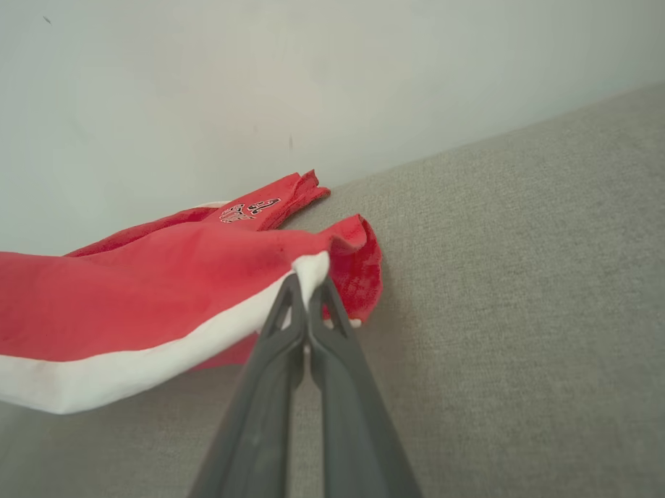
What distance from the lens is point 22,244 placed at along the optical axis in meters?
0.65

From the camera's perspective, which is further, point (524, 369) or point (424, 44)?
point (424, 44)

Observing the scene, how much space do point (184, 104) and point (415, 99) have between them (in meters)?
0.28

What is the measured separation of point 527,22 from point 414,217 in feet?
0.86

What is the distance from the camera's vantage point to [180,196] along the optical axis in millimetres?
542

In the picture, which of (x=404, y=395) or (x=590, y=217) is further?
(x=590, y=217)

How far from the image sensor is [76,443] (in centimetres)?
23.0

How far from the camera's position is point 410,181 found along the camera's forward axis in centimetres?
30.3

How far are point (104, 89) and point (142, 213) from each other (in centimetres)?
18.8

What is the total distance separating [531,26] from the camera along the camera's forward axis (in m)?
0.36

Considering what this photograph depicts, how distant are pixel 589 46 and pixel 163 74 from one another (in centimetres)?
46.7

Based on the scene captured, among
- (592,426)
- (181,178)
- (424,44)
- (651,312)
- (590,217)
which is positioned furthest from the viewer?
(181,178)

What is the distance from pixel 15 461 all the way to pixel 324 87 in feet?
1.50

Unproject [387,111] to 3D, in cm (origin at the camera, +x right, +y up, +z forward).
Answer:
(6.4, 16.2, 43.3)

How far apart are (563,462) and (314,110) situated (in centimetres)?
41.5

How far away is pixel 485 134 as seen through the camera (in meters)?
0.44

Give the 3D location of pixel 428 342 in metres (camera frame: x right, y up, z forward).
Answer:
(0.049, -0.047, 0.179)

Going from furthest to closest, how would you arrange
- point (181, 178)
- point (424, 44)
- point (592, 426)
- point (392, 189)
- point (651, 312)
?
point (181, 178) > point (424, 44) > point (392, 189) > point (651, 312) > point (592, 426)

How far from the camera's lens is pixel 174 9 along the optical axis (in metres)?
0.39

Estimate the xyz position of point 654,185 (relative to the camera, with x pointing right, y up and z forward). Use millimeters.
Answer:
(176, 35, 197)

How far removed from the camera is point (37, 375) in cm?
14.3

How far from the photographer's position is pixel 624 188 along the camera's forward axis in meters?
0.20

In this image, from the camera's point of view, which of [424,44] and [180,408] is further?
[424,44]
